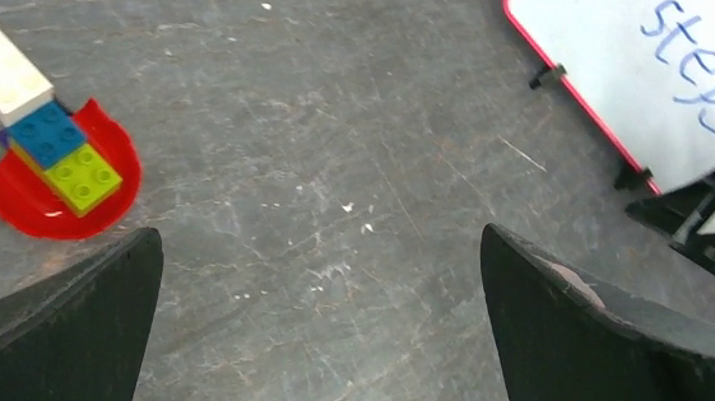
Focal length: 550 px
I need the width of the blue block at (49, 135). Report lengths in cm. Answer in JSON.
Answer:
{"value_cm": 3.2}
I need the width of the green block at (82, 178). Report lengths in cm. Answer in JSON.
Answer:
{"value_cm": 3.4}
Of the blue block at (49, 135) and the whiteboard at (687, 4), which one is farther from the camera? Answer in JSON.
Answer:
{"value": "whiteboard"}
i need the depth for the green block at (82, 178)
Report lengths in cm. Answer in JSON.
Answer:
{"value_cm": 34.2}
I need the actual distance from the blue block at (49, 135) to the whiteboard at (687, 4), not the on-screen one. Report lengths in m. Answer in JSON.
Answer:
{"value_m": 0.655}
